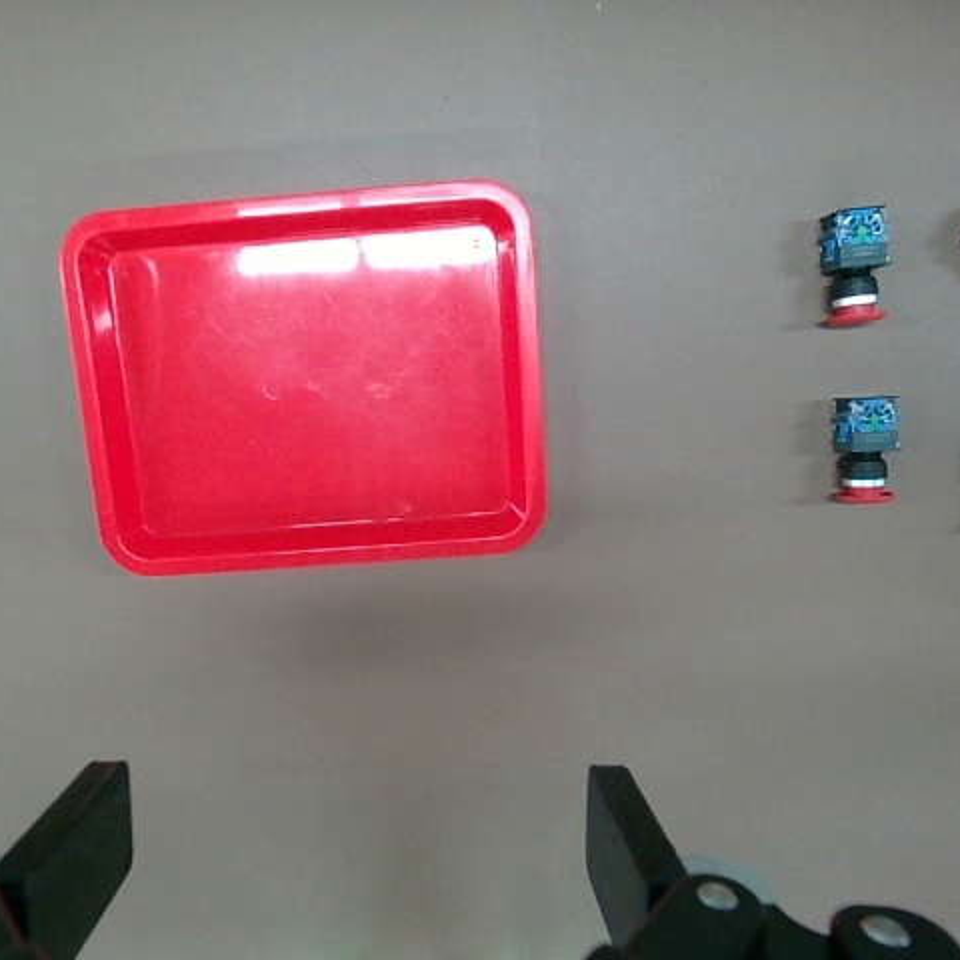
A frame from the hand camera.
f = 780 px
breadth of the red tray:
0.328 m
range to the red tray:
0.575 m
